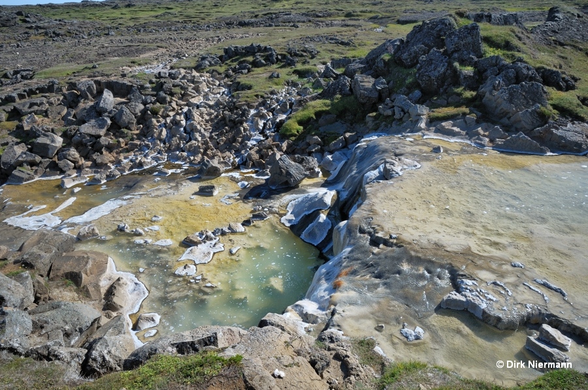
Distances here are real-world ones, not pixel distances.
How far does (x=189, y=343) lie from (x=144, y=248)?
8873mm

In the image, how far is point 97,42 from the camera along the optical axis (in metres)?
56.8

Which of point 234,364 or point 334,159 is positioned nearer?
point 234,364

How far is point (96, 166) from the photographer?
24.9 metres

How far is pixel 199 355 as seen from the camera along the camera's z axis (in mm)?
8219

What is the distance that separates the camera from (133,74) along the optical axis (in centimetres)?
3703

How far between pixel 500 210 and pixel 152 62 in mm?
39154

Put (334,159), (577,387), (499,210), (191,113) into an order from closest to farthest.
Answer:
(577,387)
(499,210)
(334,159)
(191,113)

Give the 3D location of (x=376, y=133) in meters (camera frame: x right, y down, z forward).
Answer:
(4.74, -3.52, 23.31)

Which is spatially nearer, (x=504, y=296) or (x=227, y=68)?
(x=504, y=296)

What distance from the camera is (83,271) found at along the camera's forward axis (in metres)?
14.5

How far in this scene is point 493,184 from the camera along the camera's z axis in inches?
622

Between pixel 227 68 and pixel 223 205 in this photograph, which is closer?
pixel 223 205

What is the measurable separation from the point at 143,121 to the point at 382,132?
1687cm

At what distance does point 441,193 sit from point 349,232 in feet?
14.0

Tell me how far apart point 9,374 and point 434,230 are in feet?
38.4

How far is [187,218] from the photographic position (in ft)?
61.5

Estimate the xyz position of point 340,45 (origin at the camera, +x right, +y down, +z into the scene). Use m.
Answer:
(5.29, -17.18, 46.72)

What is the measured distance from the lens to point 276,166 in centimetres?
2084

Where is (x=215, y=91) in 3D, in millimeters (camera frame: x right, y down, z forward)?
(-6526, -8628, 34000)

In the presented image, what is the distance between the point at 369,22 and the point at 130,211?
6125cm

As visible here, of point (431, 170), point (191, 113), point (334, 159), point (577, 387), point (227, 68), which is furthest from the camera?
point (227, 68)

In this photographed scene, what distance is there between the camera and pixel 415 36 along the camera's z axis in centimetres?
2784
